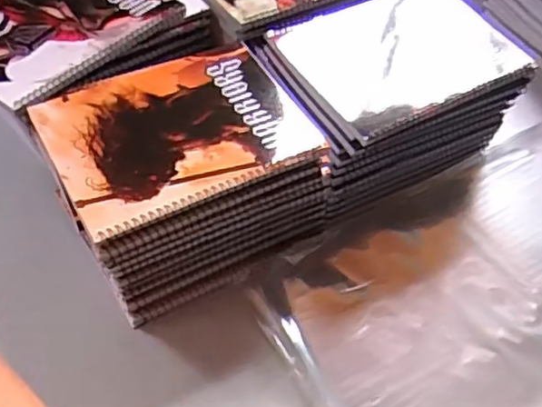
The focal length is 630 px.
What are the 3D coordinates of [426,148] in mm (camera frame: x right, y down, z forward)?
(139, -49, 582)

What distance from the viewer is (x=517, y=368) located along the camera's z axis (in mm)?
523

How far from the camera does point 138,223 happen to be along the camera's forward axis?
1.465 feet

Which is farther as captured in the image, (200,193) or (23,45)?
(23,45)

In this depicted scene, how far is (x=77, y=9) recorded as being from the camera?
1.904ft

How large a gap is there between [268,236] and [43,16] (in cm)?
28.8

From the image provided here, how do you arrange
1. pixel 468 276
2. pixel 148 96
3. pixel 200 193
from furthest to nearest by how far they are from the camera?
pixel 468 276 → pixel 148 96 → pixel 200 193

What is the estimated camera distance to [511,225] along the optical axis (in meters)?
0.602

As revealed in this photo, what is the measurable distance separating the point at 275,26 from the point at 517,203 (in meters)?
0.286

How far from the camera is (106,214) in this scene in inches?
17.53

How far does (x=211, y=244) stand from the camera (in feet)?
1.664

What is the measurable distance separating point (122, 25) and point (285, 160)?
0.670ft

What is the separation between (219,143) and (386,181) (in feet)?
0.576

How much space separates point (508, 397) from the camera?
507 millimetres

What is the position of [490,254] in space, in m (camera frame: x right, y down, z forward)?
(0.200, 0.047, 0.586)

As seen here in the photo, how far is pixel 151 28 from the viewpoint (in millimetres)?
577

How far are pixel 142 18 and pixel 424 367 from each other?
39.3cm

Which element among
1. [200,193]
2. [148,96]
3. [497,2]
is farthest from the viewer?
[497,2]

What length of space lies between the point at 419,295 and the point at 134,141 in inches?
11.09

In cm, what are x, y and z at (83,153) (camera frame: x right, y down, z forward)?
(-14.5, -3.8, 47.6)

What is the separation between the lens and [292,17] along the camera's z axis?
0.612m

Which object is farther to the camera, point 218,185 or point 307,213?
point 307,213

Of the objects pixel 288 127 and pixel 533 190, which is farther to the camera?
pixel 533 190
